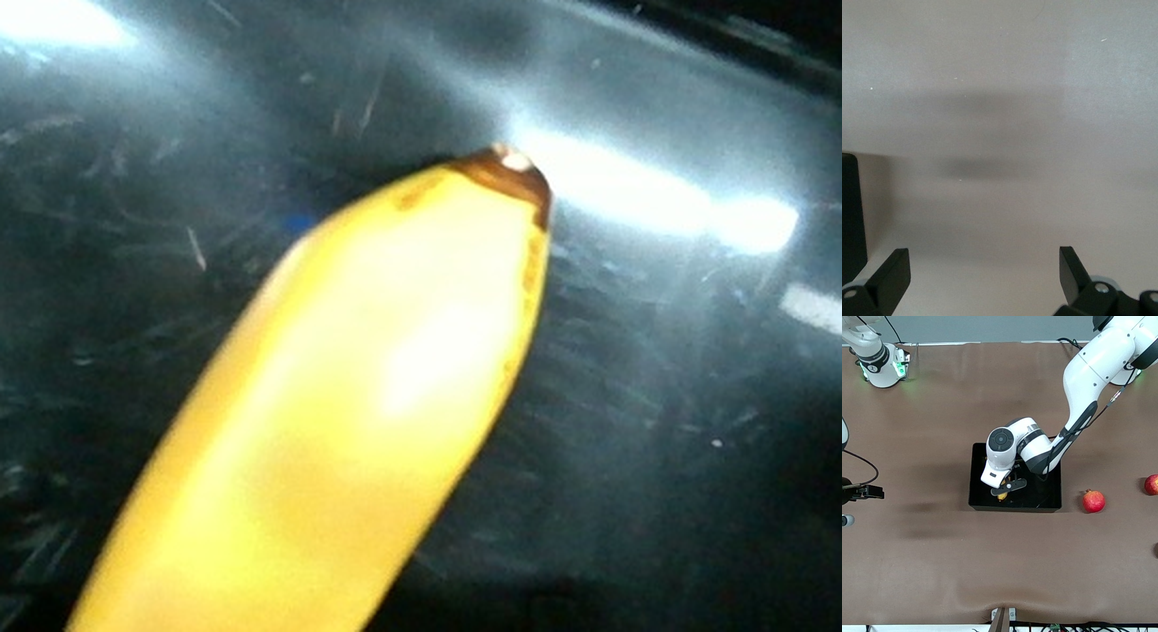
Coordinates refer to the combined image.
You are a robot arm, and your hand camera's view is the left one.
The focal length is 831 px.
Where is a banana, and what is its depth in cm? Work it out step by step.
Location: (315, 455)
Edges: (164, 439), (399, 575)
Span in the image = sqrt((399 - 164)^2 + (575 - 439)^2) = 272 px
Real span ≈ 3.5 cm
Depth = focal length * real span / span in the image = 831 * 3.5 / 272 = 10.7 cm
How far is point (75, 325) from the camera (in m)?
0.131
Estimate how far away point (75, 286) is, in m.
0.130
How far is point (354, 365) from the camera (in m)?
0.098
